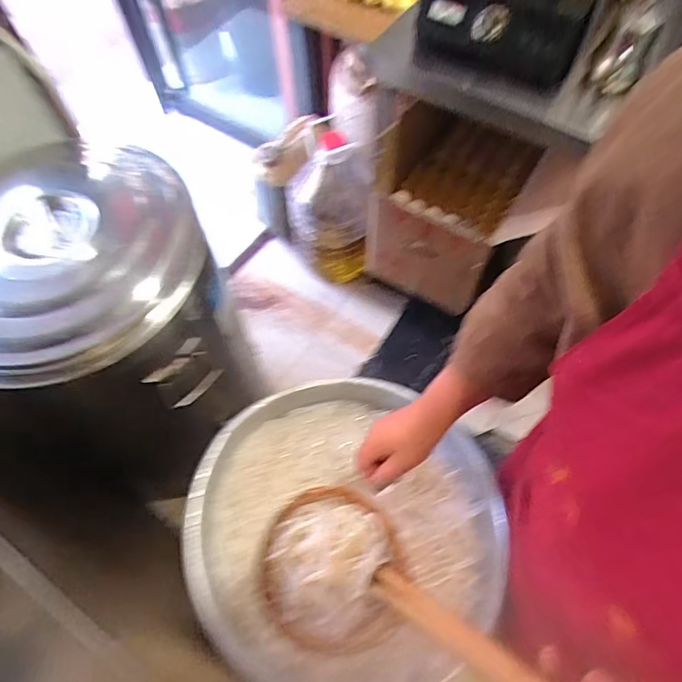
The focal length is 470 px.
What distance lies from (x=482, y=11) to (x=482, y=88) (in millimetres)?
162

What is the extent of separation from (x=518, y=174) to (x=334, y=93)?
0.651m

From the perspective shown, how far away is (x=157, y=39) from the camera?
1.730 m

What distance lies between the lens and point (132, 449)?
0.985 metres

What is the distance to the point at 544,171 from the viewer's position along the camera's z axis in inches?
41.11

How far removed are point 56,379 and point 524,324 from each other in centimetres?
58.2

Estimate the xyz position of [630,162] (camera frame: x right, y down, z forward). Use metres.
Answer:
(0.150, -0.093, 0.244)

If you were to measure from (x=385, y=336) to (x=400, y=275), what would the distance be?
246 millimetres

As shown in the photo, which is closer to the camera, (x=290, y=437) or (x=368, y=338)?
(x=290, y=437)

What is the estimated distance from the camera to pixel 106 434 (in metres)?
0.935

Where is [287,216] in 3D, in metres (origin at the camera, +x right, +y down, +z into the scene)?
(-0.175, -0.403, 1.520)

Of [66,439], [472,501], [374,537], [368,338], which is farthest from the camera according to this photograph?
[368,338]

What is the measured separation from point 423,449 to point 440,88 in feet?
2.489

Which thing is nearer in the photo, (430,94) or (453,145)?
(430,94)

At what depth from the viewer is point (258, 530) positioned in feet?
2.359

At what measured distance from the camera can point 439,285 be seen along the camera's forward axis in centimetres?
133.4

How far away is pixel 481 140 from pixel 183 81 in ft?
4.471

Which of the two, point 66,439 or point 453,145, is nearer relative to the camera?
point 66,439

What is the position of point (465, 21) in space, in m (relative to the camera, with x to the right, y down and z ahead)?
(0.249, -0.638, 0.938)

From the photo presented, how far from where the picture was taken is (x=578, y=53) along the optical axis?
0.902 meters

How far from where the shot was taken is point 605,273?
0.876 ft

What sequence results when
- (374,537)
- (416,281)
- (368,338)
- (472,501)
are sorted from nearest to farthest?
(374,537) < (472,501) < (416,281) < (368,338)

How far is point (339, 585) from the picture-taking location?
475mm
